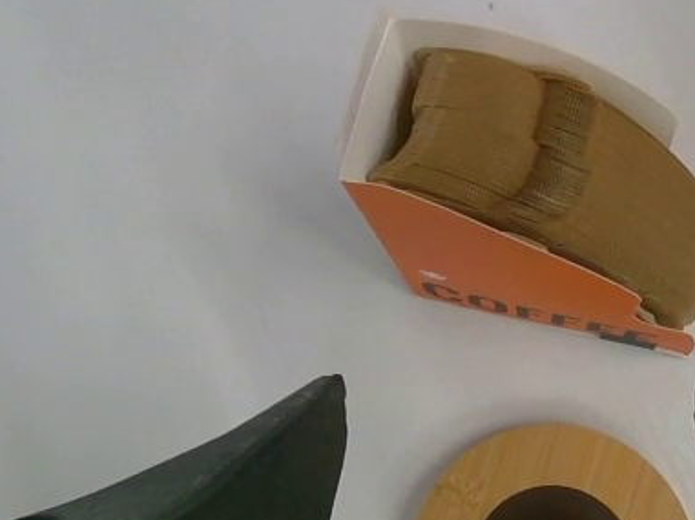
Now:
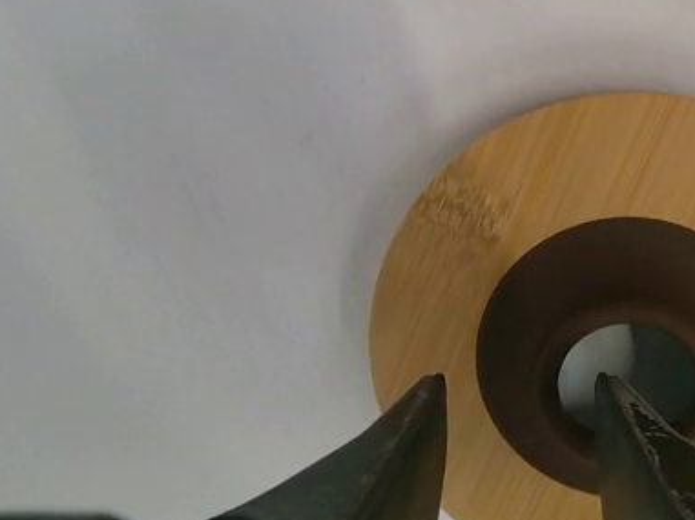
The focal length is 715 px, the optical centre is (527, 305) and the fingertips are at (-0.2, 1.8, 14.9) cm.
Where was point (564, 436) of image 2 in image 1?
out of view
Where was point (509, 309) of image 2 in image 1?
out of view
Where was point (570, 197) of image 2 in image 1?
[513, 478]
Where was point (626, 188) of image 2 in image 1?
[541, 471]
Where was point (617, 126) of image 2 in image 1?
[533, 441]
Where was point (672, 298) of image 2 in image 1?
out of view
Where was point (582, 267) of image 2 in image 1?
[523, 513]
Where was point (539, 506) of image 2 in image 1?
out of view
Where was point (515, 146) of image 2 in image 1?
[484, 455]
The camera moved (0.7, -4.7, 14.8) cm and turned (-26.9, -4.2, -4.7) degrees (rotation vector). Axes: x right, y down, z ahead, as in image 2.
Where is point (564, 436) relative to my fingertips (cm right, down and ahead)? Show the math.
Same point in image 1: out of view, so can't triangulate
Depth by eye ≈ 16.7 cm
Right of the camera = (x - centre x) × depth / focal length = (564 - 527) × 16.7 / 715 = 0.9 cm
Down from the camera = (y - centre y) × depth / focal length = (436 - 305) × 16.7 / 715 = 3.1 cm
Offset = (right, down, depth) - fingertips = (0.9, 3.1, 16.7) - (-0.2, 1.8, 14.9) = (1.1, 1.3, 1.8) cm
Between the fingers? no
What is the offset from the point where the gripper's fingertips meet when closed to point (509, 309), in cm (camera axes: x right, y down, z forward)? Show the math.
Same point in image 1: out of view, so can't triangulate
Depth by eye ≈ 16.0 cm
Right of the camera = (x - centre x) × depth / focal length = (509 - 527) × 16.0 / 715 = -0.4 cm
Down from the camera = (y - centre y) × depth / focal length = (309 - 305) × 16.0 / 715 = 0.1 cm
Offset = (right, down, depth) - fingertips = (-0.4, 0.1, 16.0) - (-0.2, 1.8, 14.9) = (-0.2, -1.7, 1.1) cm
Between the fingers? no
